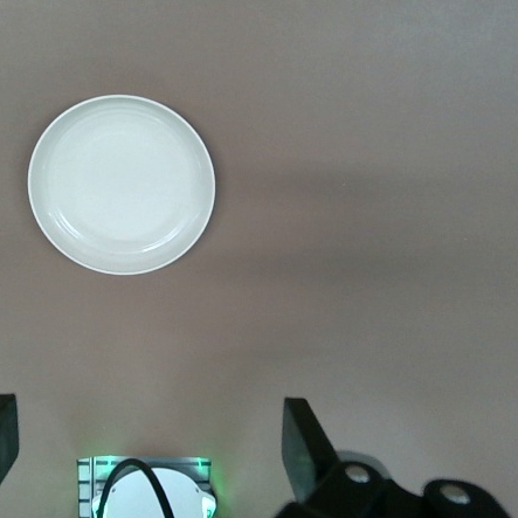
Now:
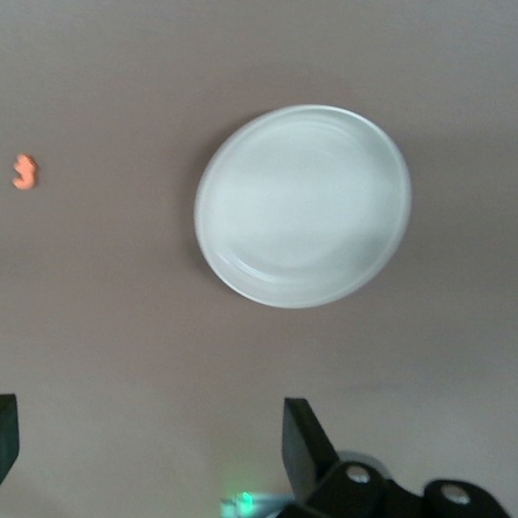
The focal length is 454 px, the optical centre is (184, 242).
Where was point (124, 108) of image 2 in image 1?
out of view
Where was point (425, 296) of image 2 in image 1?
[244, 273]
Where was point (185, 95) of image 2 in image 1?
[19, 79]
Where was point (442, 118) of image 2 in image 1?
[246, 116]
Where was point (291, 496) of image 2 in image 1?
[141, 457]
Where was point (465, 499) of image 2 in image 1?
on the gripper
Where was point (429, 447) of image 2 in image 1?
[261, 414]
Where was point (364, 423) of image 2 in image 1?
[200, 389]
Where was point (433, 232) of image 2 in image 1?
[247, 216]
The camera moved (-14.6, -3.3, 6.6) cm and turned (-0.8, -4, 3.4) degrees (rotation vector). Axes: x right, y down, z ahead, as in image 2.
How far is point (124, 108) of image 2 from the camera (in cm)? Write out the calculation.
In image 1: out of view, so can't triangulate
Depth by eye ≈ 40.2 cm
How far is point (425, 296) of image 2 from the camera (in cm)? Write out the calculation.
In image 1: (244, 273)
Lens distortion: small
Without the rotation = (244, 273) rotated by (0.8, 4, -3.4) degrees = (278, 262)
Shift in x = 278 − 425 = -147 px
Pixels from centre = 278 − 184 = 94 px
Depth = (focal length × move right − pixels from centre × move ahead) / shift = (454 × (-14.6) − 94 × 6.6) / (-147) = (-6628.4 − 620.4) / (-147) = -7248.8 / (-147) = 49.3 cm
